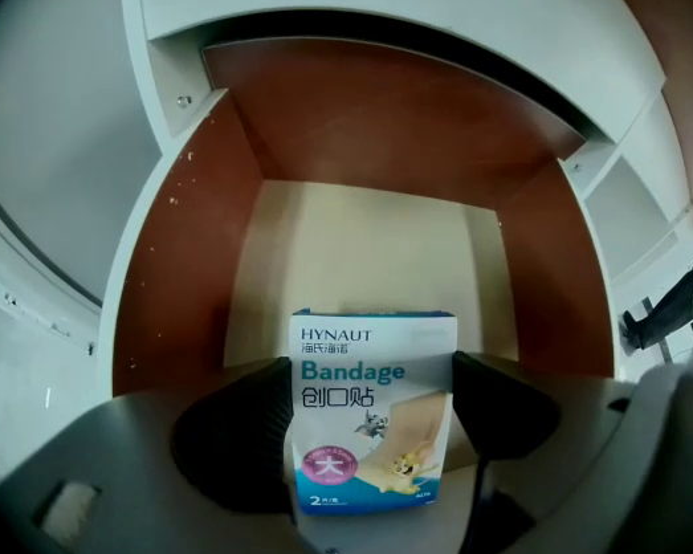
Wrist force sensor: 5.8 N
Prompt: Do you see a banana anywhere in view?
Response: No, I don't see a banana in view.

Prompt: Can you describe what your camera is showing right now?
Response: My gripper is holding a small box with cartoon characters on it in front of an open compartment with reddish-brown sides and a pale base.

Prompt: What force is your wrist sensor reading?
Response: My wrist force sensor reads 5.8 N.

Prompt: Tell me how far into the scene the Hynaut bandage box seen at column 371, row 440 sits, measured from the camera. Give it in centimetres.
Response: Maybe 9.6cm.

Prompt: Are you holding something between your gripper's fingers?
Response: Yes, I have a box between my gripper's fingers.

